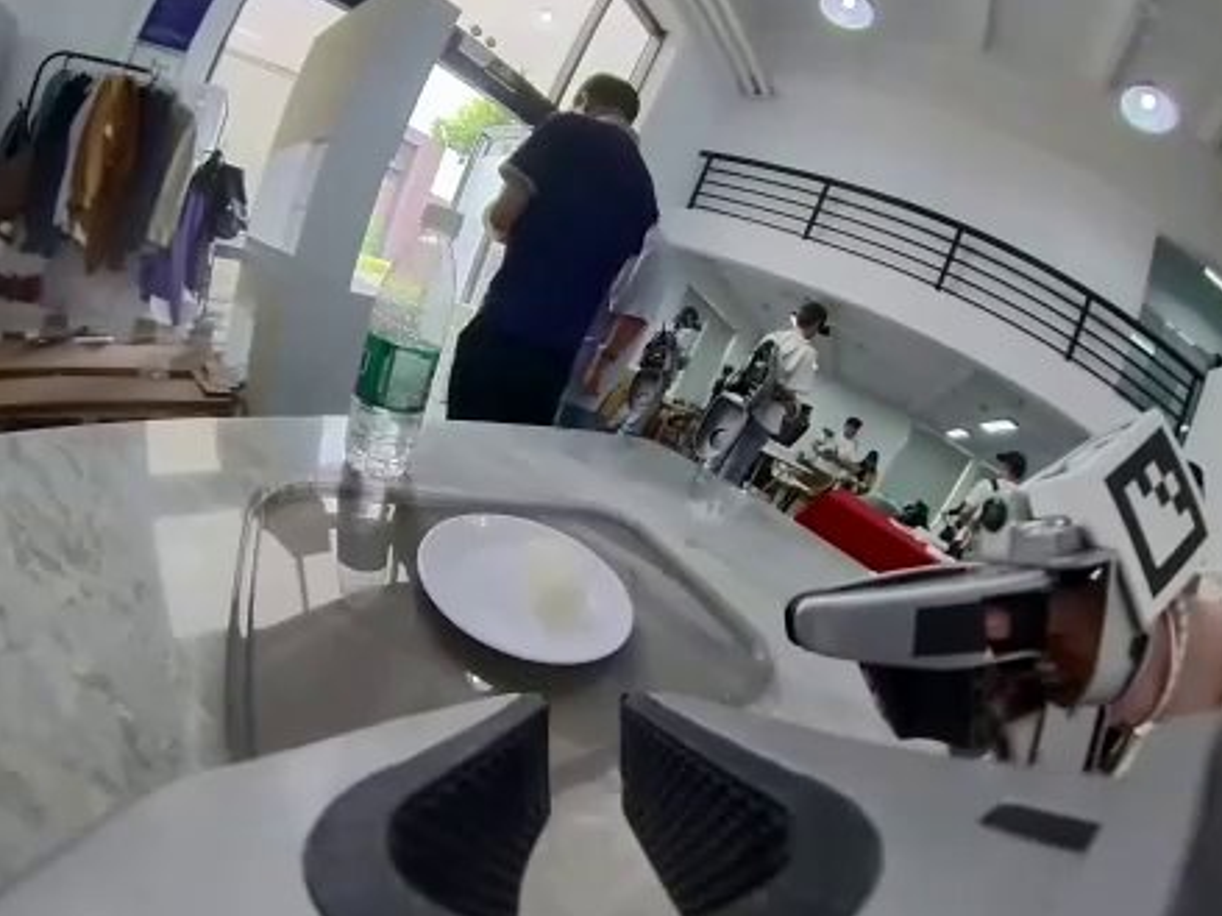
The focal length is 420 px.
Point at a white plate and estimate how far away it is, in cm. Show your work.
Pixel: (513, 583)
Edge pixels: (422, 548), (629, 631)
Apparent size = √((629 - 422)² + (631 - 548)²) = 223 px
True size ≈ 15.4 cm
Distance = focal length × true size / apparent size = 420 × 15.4 / 223 = 29.0 cm
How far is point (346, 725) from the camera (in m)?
0.154
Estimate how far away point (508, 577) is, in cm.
29.7
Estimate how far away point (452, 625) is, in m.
0.238
